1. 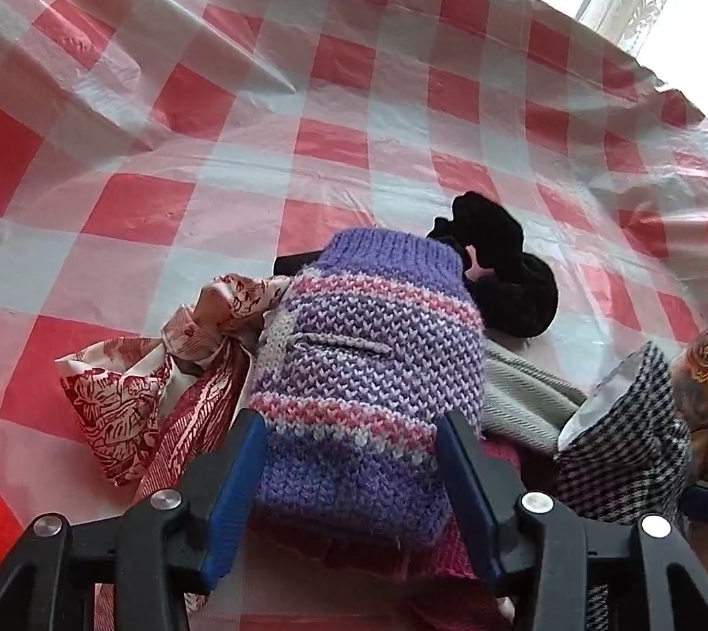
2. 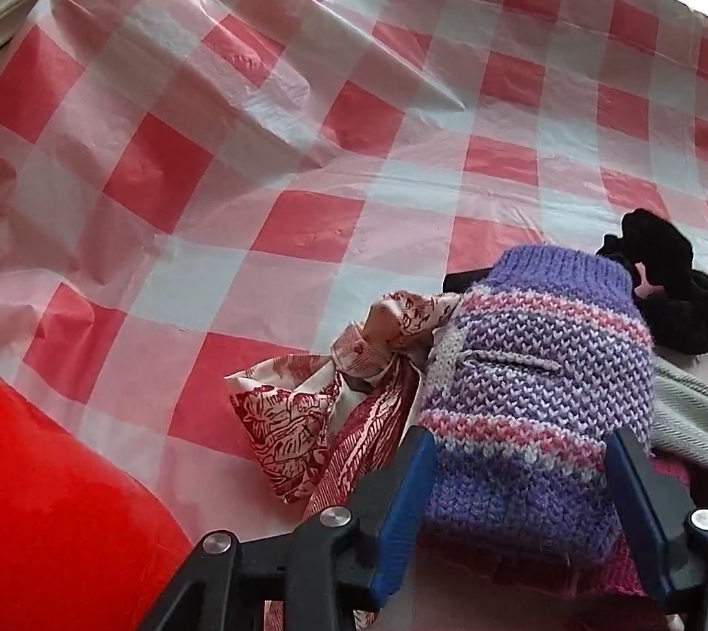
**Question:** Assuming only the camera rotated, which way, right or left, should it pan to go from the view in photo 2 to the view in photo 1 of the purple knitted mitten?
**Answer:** right

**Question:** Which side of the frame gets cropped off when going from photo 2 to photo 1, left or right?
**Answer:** left

